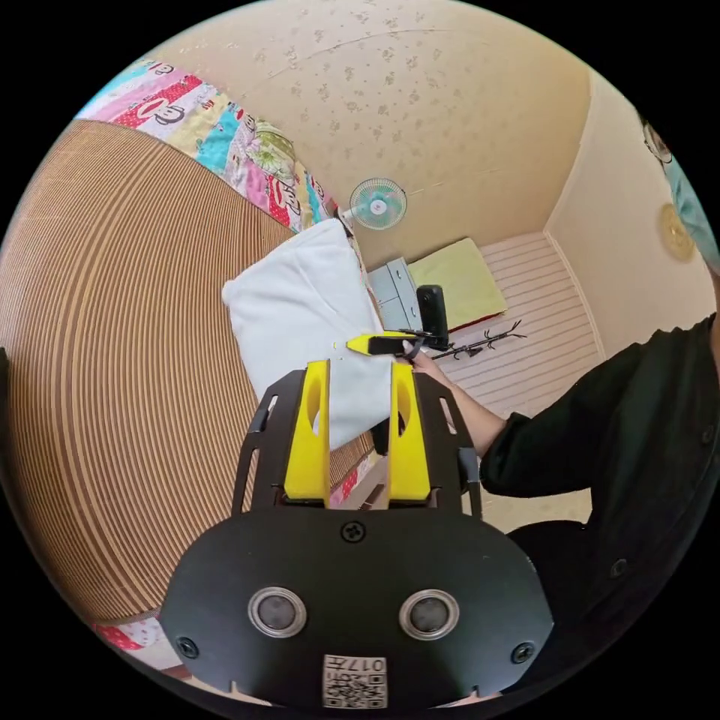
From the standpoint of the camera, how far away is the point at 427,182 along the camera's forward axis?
4.506ft

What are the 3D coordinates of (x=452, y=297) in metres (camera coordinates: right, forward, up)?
(1.043, 2.302, 0.828)

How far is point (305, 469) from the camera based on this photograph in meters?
0.07

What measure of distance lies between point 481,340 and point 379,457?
89.45 inches

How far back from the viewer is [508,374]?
236.9 centimetres

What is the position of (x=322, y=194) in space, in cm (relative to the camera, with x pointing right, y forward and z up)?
(-29.9, 120.2, 123.7)

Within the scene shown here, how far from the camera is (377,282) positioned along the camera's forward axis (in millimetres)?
2426

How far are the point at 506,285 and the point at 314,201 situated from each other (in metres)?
2.65

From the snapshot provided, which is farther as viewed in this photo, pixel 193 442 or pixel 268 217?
pixel 268 217

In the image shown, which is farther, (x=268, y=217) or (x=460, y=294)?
(x=460, y=294)

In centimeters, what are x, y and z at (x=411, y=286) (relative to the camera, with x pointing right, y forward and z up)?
(53.6, 229.1, 92.2)

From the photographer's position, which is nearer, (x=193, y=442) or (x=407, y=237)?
(x=193, y=442)

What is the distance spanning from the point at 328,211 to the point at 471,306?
183.7 cm

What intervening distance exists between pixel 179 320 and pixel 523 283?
134.83 inches

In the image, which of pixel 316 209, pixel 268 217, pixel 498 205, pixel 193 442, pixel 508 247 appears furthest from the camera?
pixel 508 247

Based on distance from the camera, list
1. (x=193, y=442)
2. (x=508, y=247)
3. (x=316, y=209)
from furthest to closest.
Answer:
(x=508, y=247) → (x=316, y=209) → (x=193, y=442)

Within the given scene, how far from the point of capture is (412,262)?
255.0 centimetres

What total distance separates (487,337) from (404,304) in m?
1.14

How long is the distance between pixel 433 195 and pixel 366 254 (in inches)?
38.59

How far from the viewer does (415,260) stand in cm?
255.5

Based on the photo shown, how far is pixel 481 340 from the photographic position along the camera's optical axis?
240.2cm

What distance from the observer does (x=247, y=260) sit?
44.2 centimetres

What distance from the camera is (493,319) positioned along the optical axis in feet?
7.96
